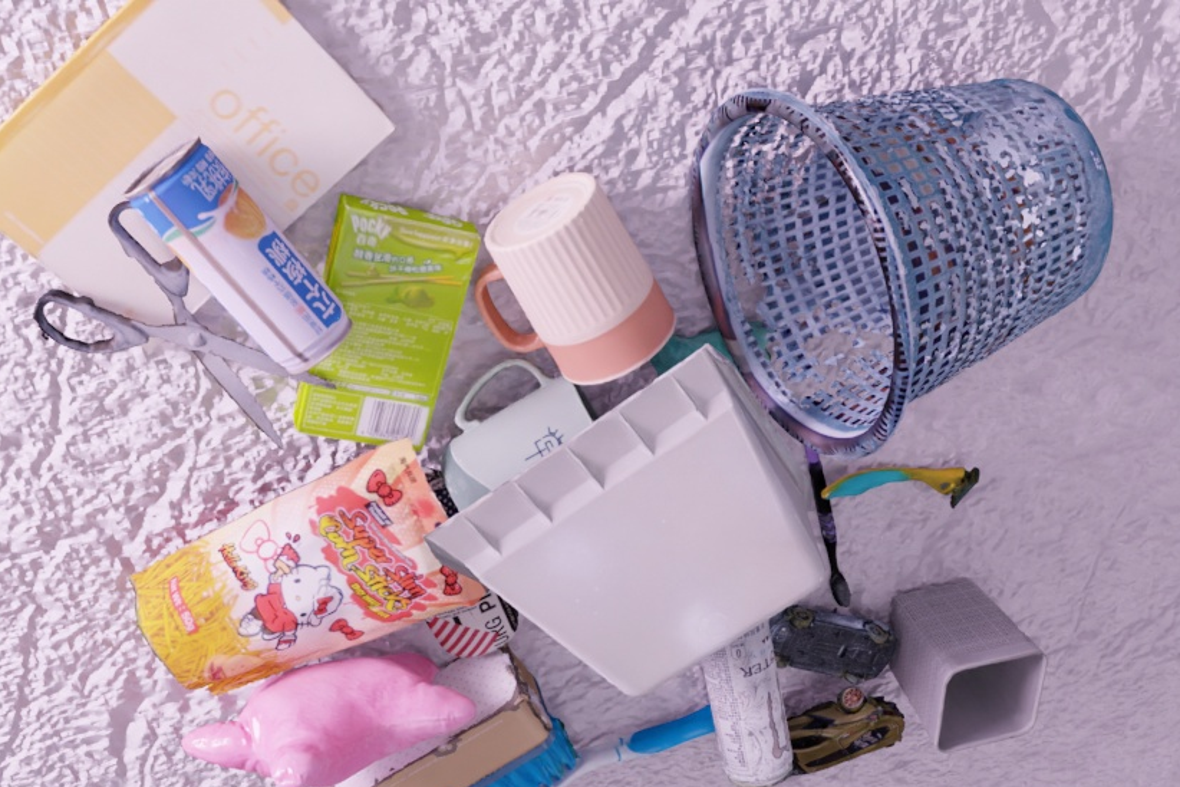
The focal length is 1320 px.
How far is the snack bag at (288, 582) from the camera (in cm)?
87.7
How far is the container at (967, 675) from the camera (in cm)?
108.7
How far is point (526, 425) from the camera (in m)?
0.840
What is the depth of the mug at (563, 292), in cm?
82.9
